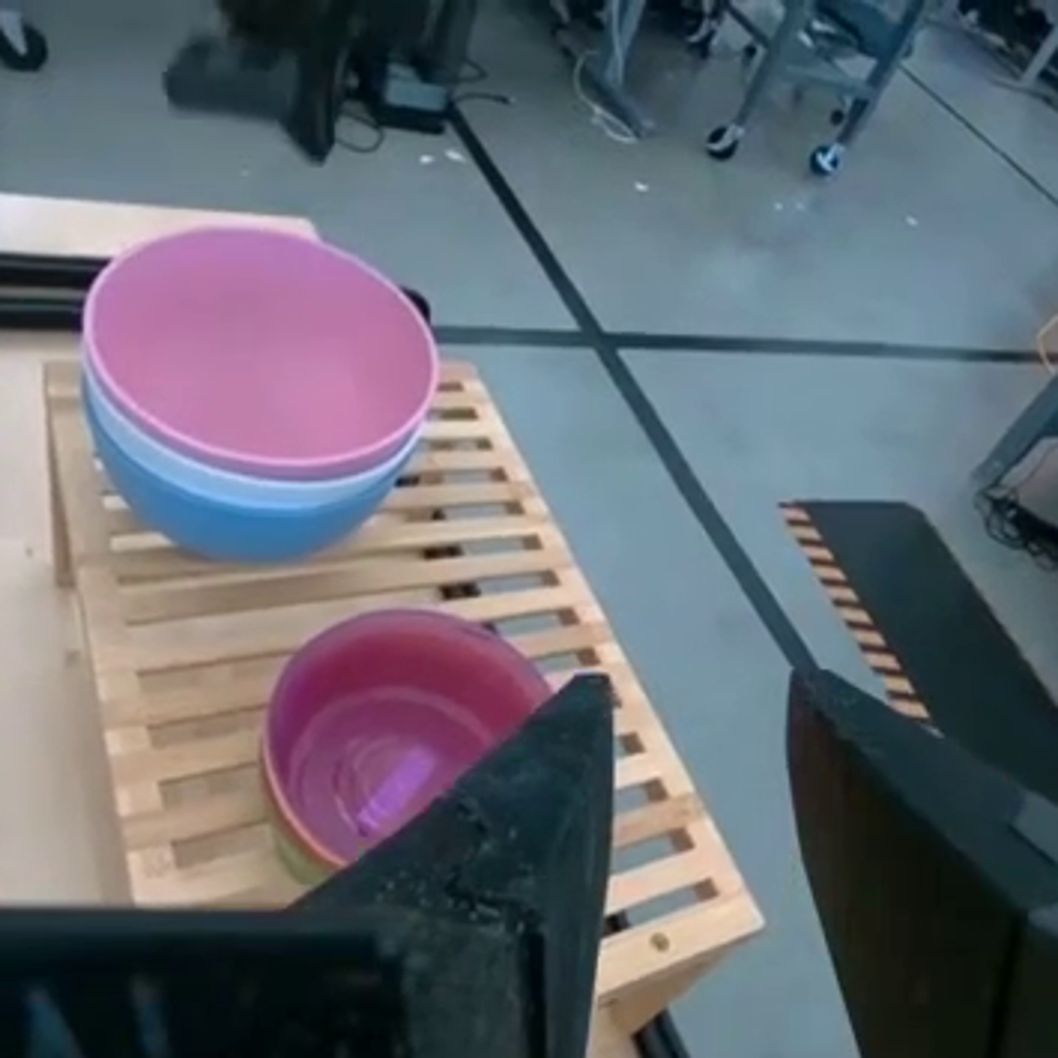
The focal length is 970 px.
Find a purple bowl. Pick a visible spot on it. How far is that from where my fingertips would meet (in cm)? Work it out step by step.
Where the fingertips would meet: at (694, 709), depth ≈ 10.9 cm
Purple bowl: at (401, 733), depth ≈ 41.2 cm
Ahead = object depth − fingertip depth = 41.2 − 10.9 = 30.3 cm
Right of the fingertips ≈ -9.5 cm
Down from the fingertips ≈ 6.2 cm
Distance = √(ahead² + right² + down²) = √(30.3² + (-9.5)² + 6.2²) = 32.4 cm
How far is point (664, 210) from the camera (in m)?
3.290
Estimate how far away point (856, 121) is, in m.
4.018
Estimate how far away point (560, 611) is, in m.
0.535
